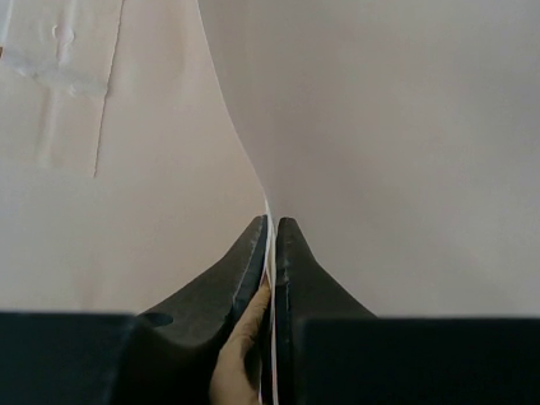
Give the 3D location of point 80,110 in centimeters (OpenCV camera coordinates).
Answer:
(-8.3, -4.1, 22.0)

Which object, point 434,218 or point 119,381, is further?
point 434,218

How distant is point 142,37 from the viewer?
0.232 meters

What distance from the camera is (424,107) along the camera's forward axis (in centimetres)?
27.2

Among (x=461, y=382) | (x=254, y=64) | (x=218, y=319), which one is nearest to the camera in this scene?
(x=461, y=382)

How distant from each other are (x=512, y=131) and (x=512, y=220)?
5.1 cm

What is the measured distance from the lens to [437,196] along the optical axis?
275mm

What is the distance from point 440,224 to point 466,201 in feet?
0.067

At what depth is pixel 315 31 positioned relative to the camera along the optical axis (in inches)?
10.16

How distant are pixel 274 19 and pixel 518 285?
20.0cm

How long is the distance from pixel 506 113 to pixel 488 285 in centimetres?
9.9

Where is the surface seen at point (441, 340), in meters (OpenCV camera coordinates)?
(0.012, 0.009, 0.034)

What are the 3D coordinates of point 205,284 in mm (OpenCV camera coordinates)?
(-12, 15, 96)

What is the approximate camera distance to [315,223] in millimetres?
262

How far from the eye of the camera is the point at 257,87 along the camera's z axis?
0.830ft

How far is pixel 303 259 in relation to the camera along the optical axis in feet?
0.361

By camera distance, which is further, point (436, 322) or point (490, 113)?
point (490, 113)

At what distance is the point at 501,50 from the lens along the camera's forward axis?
10.64 inches

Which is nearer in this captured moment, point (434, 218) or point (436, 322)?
point (436, 322)

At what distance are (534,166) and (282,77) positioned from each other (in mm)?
155

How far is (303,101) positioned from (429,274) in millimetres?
118

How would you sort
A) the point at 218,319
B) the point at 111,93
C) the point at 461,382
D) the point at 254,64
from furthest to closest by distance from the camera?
1. the point at 254,64
2. the point at 111,93
3. the point at 218,319
4. the point at 461,382

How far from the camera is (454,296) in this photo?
0.277m
